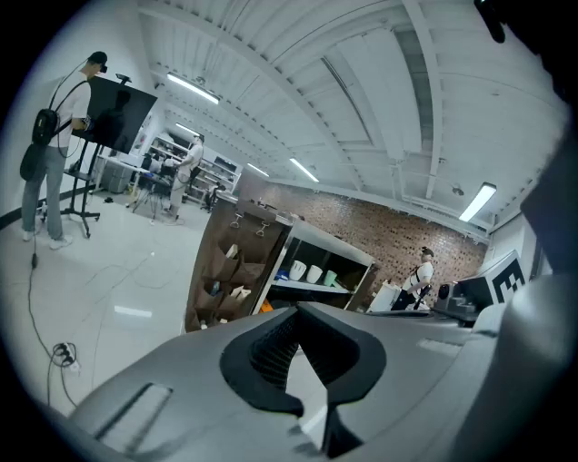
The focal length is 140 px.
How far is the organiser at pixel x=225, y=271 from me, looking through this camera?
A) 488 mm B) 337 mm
A) 488 mm

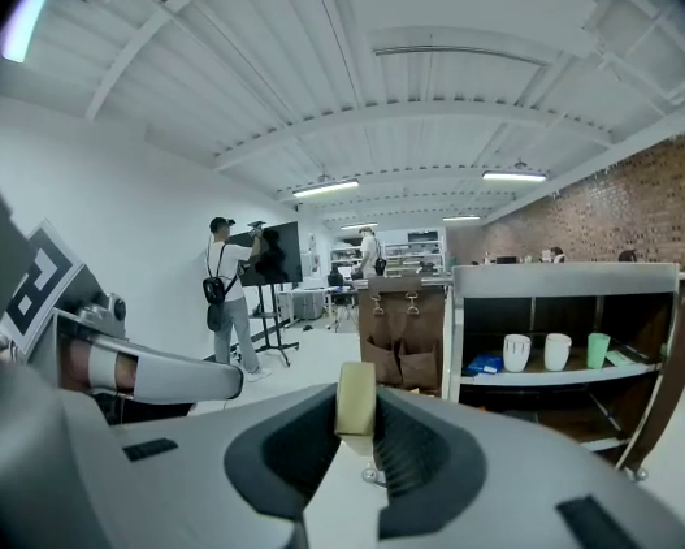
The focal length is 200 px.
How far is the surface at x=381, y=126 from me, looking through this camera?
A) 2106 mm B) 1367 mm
A) 2106 mm

